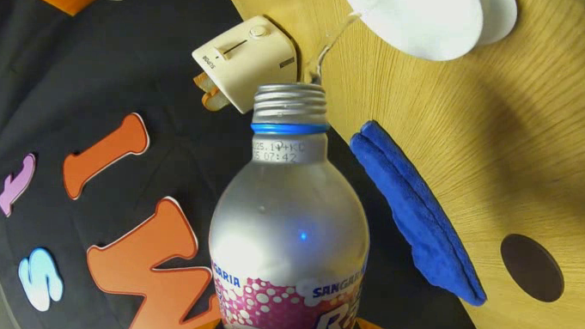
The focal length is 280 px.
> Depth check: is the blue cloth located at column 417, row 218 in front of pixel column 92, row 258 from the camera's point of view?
Yep.
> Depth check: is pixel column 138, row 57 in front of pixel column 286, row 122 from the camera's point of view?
Nope.
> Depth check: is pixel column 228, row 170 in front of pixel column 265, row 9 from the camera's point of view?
Nope.
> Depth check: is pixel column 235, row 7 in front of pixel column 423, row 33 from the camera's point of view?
Nope.
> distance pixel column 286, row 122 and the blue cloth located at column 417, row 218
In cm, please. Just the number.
32.5
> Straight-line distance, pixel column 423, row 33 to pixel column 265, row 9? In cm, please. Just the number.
40.1
